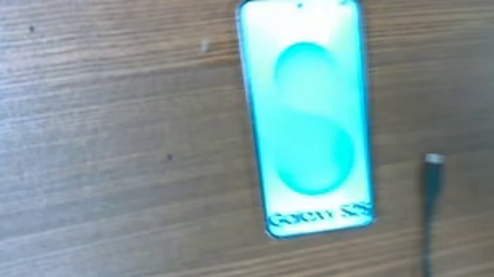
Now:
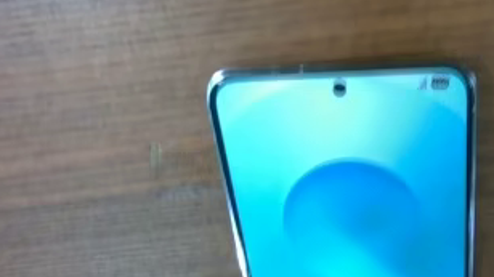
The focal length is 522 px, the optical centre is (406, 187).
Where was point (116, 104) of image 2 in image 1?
[187, 17]
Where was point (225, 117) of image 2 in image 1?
[245, 18]
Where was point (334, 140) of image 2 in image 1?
[298, 30]
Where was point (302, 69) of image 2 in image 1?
out of view
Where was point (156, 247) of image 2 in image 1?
[199, 99]
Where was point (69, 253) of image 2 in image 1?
[148, 105]
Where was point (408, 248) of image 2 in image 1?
[334, 89]
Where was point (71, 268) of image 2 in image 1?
[147, 114]
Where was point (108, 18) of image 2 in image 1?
out of view
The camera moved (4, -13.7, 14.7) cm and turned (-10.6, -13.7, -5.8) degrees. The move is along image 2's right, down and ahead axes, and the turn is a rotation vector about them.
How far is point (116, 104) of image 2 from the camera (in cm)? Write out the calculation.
In image 1: (187, 17)
Lens distortion: small
Corrected for the turn = (187, 17) rotated by (10.6, 13.7, 5.8) degrees = (334, -98)
Shift in x = 334 - 116 = 218 px
Pixels from centre = 334 - 406 = -72 px
Depth = (focal length * move right - pixels from centre * move ahead) / shift = (522 * 4 - (-72) * 14.7) / 218 = (2088 - (-1058.4)) / 218 = 3146.4 / 218 = 14.4 cm
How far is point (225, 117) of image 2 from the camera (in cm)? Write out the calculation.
In image 1: (245, 18)
Lens distortion: small
Corrected for the turn = (245, 18) rotated by (10.6, 13.7, 5.8) degrees = (390, -97)
Shift in y = -97 - 117 = -214 px
Pixels from centre = -97 - 187 = -284 px
Depth = (focal length * move down - pixels from centre * move ahead) / shift = (522 * (-13.7) - (-284) * 14.7) / (-214) = (-7151.4 - (-4174.8)) / (-214) = -2976.6 / (-214) = 13.9 cm
